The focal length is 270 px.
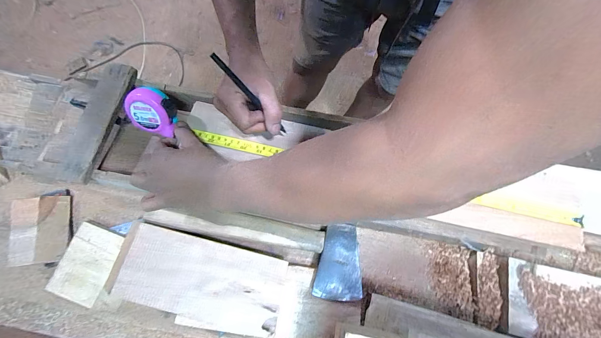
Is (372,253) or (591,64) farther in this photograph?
(372,253)

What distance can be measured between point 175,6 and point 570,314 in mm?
1832

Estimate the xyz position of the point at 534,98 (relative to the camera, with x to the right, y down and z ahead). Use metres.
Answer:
(0.089, -0.027, 0.101)

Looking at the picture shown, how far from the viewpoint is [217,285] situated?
38.5 cm

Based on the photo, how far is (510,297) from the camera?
0.39m

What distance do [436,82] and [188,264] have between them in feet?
1.30

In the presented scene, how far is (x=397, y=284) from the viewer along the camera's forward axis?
1.450 ft

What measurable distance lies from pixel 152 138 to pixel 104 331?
32.0 centimetres

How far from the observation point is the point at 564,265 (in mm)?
461

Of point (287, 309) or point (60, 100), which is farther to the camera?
point (60, 100)

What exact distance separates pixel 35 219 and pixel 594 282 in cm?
86.8

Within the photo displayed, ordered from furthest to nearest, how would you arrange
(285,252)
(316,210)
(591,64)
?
(285,252), (316,210), (591,64)

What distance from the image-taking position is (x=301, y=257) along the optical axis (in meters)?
0.45

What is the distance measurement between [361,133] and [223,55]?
1314 millimetres

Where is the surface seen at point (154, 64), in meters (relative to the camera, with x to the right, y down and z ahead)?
(-0.693, -0.498, 1.265)

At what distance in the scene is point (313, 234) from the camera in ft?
1.40

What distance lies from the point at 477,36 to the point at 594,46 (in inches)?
1.40

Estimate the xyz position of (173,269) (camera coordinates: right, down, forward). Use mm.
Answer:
(-185, 147, 387)

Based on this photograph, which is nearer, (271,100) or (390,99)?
(271,100)

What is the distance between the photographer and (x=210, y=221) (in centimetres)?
42.6

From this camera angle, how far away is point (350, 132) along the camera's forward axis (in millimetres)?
176

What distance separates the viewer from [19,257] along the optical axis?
15.68 inches

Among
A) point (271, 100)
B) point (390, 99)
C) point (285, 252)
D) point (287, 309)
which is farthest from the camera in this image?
point (390, 99)
